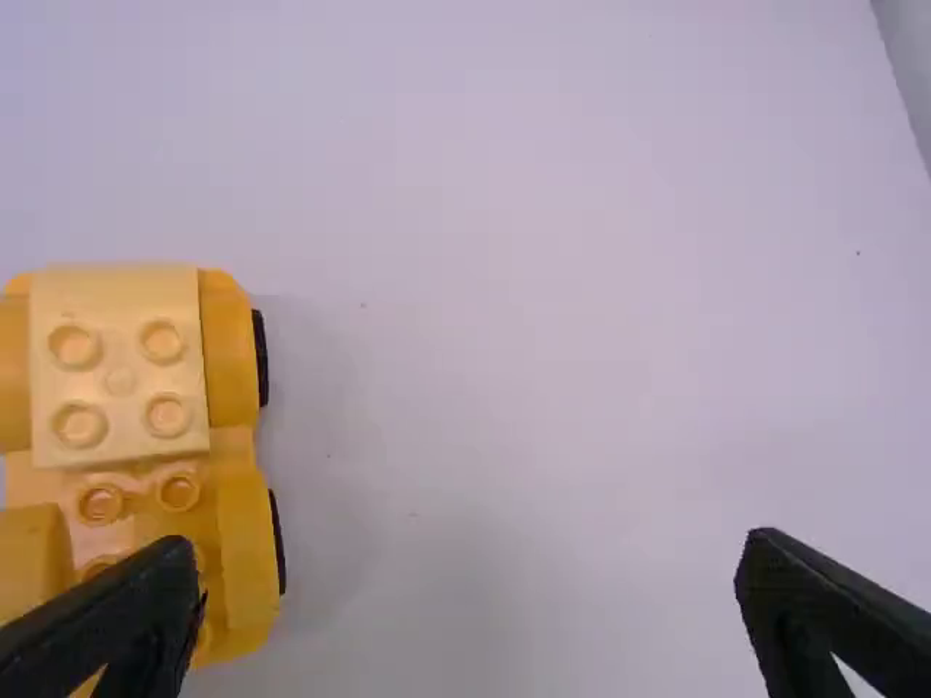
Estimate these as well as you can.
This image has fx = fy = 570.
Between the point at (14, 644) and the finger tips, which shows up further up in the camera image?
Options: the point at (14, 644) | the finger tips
the finger tips

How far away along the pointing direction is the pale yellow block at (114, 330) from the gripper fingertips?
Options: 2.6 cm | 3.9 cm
3.9 cm

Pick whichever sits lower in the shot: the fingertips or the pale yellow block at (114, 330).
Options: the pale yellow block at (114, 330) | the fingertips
the fingertips

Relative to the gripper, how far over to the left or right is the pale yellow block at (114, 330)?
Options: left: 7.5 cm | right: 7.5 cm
left: 7.5 cm

